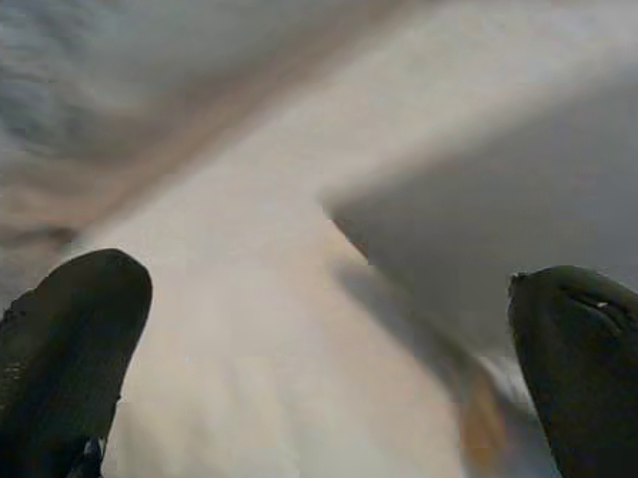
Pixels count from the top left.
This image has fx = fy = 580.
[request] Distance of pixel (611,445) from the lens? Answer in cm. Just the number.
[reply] 7.5
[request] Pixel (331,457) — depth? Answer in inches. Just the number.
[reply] 13.7
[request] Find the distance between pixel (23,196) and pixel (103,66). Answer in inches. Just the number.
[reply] 6.5
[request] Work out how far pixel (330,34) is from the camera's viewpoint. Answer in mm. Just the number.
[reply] 870
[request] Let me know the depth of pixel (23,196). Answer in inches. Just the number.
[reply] 19.8
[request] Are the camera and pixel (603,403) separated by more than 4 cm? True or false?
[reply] true
